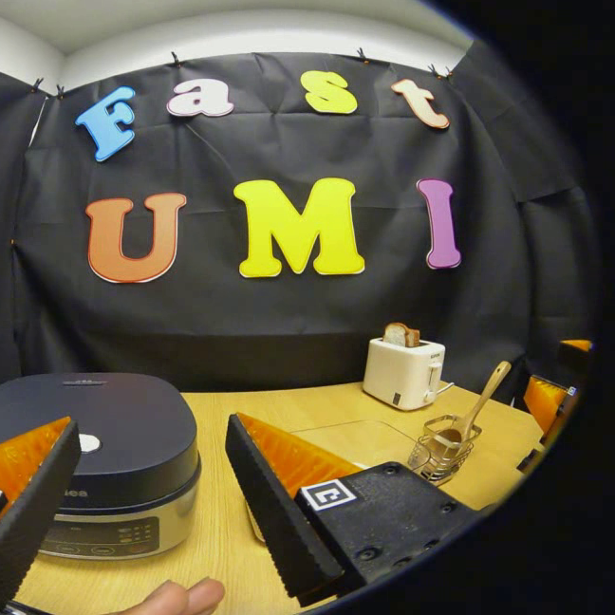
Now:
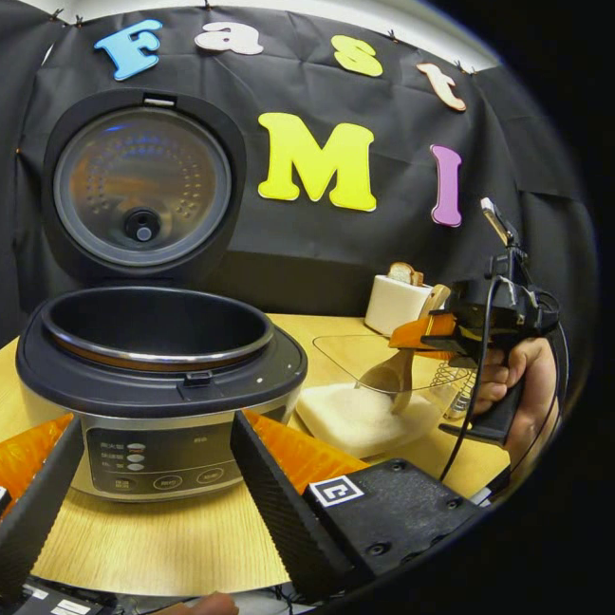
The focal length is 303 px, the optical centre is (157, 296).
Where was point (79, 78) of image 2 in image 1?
[64, 160]
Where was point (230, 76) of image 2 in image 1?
[203, 145]
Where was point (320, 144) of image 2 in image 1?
[299, 209]
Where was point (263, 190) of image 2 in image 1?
[244, 270]
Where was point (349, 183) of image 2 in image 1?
[334, 247]
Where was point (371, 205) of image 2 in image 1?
[359, 266]
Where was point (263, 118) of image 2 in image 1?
[238, 189]
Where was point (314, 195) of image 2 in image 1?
[298, 267]
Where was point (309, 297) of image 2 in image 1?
[302, 370]
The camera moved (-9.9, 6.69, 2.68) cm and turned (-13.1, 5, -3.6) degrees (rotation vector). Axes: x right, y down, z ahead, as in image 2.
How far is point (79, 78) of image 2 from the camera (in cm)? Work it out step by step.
In image 1: (64, 160)
Lens distortion: too large to triangulate
Depth by eye ≈ 67.4 cm
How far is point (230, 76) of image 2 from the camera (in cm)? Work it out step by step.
In image 1: (203, 145)
Lens distortion: too large to triangulate
Depth by eye ≈ 60.7 cm
